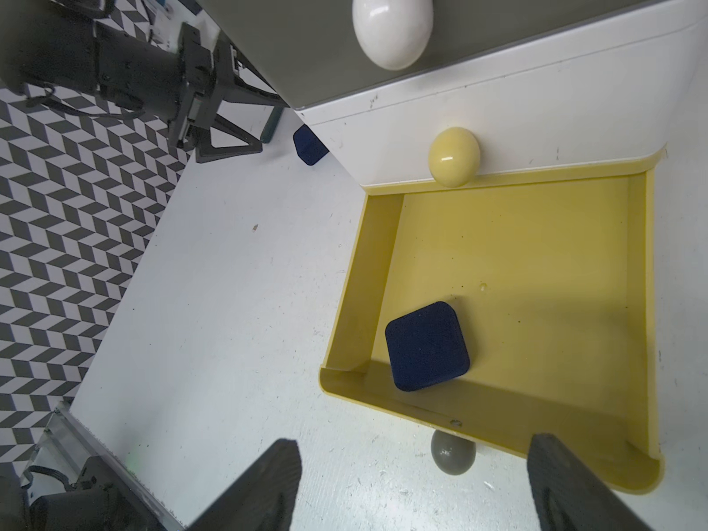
(1) If the two objects were actually the same size, which would look bigger in the image, the yellow knob at 453,151 or the white knob at 391,25?
Solution: the white knob
(2) Which statement about distance from the camera is false: the white knob at 391,25 is nearer or the yellow knob at 453,151 is nearer?
Solution: the yellow knob is nearer
(3) Tearing strips off a print of this image starting at its bottom, which of the white knob at 391,25 or the yellow knob at 453,151 is torn away first?
Solution: the yellow knob
